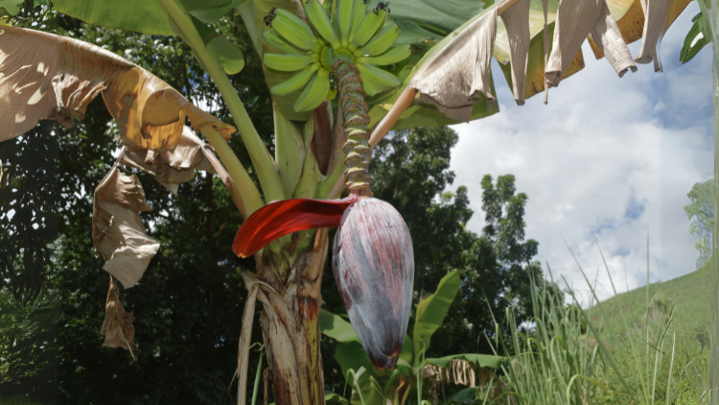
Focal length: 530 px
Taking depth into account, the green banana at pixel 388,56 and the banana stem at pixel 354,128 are 34 cm apart.
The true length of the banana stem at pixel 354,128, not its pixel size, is 19 cm.
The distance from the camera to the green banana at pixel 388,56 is 104 cm.
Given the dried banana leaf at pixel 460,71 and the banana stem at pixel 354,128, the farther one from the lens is the dried banana leaf.
